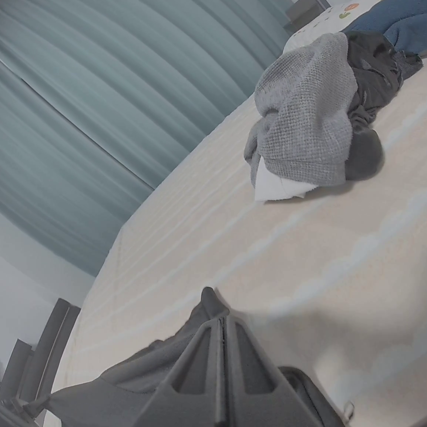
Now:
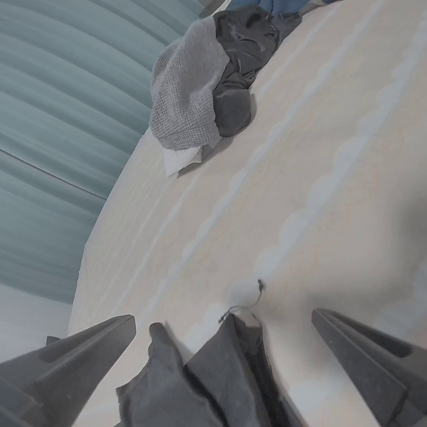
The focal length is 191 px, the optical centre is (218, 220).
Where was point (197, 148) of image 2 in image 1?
[315, 185]
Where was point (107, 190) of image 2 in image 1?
[157, 181]
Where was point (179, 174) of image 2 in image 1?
[268, 202]
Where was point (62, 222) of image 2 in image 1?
[106, 199]
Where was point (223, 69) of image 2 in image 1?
[352, 98]
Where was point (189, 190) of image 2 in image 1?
[285, 228]
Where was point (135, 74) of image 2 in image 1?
[211, 73]
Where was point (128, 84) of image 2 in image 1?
[202, 81]
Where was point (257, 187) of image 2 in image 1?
[393, 266]
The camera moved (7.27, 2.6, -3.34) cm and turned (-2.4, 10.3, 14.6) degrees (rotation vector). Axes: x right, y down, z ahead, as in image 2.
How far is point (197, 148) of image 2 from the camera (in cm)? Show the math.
Match in image 1: (315, 185)
Lens distortion: too large to triangulate
Estimated depth ≈ 21.3 cm
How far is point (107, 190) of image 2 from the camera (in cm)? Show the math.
Match in image 1: (157, 181)
Lens distortion: too large to triangulate
Estimated depth ≈ 138.1 cm
